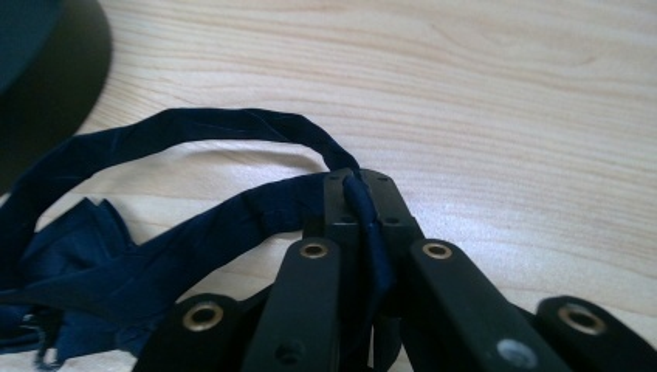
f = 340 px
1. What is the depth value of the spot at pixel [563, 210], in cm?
It's roughly 12.7 centimeters from the lens.
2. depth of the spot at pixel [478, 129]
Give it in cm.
14.1 centimeters.
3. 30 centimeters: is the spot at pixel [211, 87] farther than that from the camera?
Nope.
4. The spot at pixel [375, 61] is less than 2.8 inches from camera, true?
Nope.
